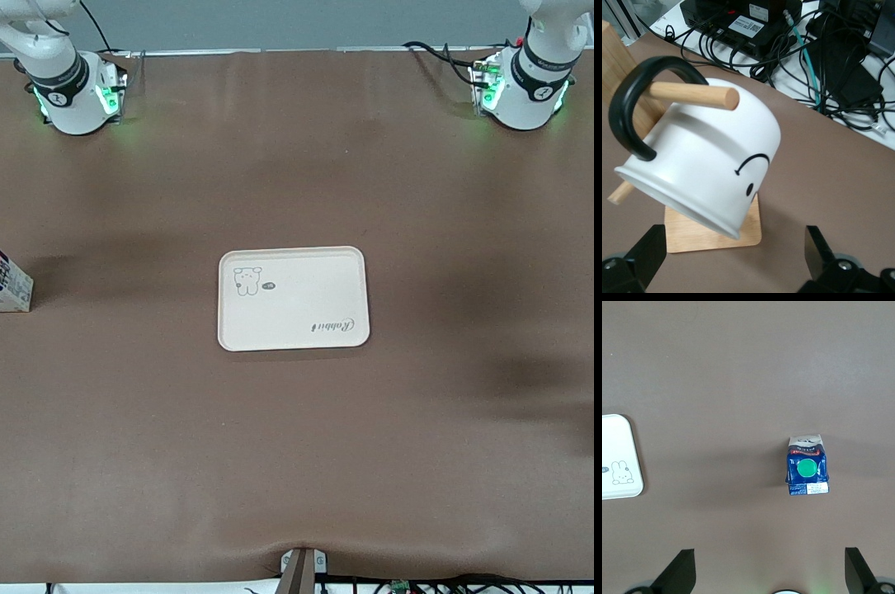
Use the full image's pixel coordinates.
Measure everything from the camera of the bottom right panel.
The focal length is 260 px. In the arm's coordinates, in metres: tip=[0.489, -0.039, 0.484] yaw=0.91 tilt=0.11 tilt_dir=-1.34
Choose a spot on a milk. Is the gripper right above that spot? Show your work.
Milk: pixel (807, 466)
Going straight down, the gripper lands at: (790, 459)
Offset right in the picture ≈ 0.031 m
Offset up in the picture ≈ -0.012 m
Picture right, in the arm's axes = (cos(yaw), sin(yaw)) = (cos(0.91), sin(0.91)) = (0.614, 0.790)
Picture up, in the arm's axes = (-sin(yaw), cos(yaw)) = (-0.790, 0.614)
Move = offset right × picture right + offset up × picture up = 0.031 × (0.614, 0.790) + (-0.012) × (-0.790, 0.614) = (0.029, 0.017) m
New position = tip + move = (0.489, -0.039) + (0.029, 0.017) = (0.518, -0.022) m
Distance to move = √(0.029² + 0.017²) = 0.034 m
Lined up (within 0.02 m)? 0.034 ≥ 0.02, so no
